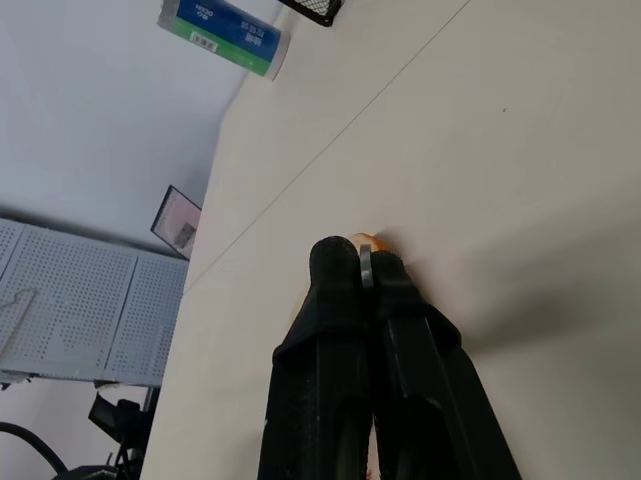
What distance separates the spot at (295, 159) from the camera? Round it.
14 in
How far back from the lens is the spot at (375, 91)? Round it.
10 in
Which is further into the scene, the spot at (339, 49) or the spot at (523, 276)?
the spot at (339, 49)
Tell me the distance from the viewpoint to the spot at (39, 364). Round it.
49 in
